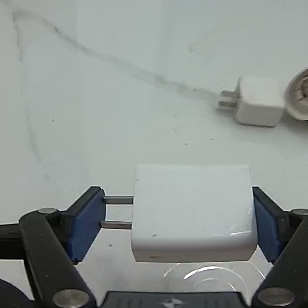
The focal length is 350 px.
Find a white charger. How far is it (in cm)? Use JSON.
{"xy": [194, 216], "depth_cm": 12.7}
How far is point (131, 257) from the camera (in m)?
0.239
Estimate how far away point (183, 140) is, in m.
0.317
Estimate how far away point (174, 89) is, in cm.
36.2
